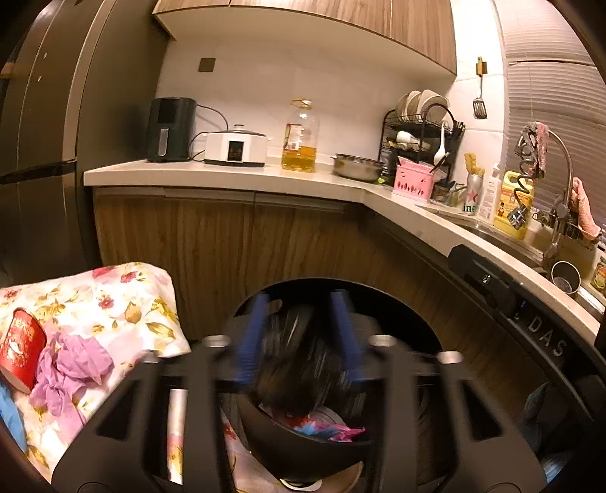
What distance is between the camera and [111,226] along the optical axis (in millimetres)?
625

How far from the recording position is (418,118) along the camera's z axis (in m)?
0.89

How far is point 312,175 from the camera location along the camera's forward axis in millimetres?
866

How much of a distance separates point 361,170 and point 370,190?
40.7cm

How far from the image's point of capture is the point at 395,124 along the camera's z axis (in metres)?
1.11

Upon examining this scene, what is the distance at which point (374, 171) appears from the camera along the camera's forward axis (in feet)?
3.47

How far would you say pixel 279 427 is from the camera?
0.379ft

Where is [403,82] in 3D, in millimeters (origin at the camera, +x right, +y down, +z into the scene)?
(662, -1015, 1113)

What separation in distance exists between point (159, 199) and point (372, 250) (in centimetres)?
69.9

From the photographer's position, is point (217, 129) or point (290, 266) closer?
point (290, 266)

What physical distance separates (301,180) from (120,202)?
0.63 meters

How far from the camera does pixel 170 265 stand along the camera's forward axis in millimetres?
723

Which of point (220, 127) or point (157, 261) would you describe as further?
point (220, 127)

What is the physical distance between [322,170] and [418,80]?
936 millimetres

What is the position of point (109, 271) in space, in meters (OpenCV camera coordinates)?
(-0.378, 0.060, 0.338)

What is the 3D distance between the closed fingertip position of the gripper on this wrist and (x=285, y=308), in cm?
18.5

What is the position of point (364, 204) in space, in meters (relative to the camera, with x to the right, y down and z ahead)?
(0.214, -0.124, 0.754)

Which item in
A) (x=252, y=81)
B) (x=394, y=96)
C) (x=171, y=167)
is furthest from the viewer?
(x=394, y=96)

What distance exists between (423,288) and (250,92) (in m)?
1.20

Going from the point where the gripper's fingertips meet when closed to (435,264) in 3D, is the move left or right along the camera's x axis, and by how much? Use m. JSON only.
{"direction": "right", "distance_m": 0.281}

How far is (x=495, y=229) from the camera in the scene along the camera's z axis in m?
0.63

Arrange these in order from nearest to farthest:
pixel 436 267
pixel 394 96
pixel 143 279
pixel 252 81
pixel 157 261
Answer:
pixel 143 279, pixel 436 267, pixel 157 261, pixel 252 81, pixel 394 96

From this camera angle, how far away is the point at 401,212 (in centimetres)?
51.1

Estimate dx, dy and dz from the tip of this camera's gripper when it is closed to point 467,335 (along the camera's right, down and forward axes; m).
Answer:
(0.296, 0.132, 0.173)

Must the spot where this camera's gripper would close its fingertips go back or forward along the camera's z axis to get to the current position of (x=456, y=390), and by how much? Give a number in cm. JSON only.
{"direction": "back", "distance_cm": 8.1}

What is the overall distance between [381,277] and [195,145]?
1.05 metres
